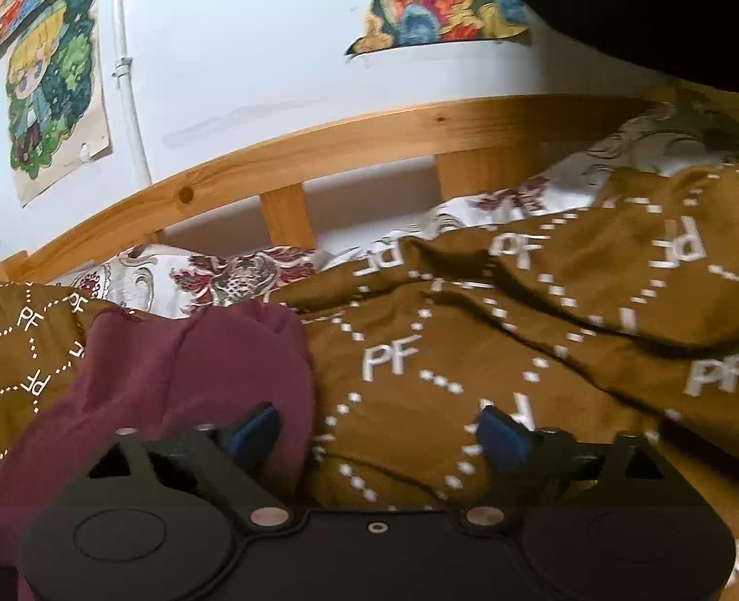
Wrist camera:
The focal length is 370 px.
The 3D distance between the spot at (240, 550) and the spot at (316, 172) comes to 36.7 cm.
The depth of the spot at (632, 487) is 5.3 cm.
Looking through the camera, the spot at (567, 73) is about 36.9 cm away.
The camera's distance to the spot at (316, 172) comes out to 36.6 cm.
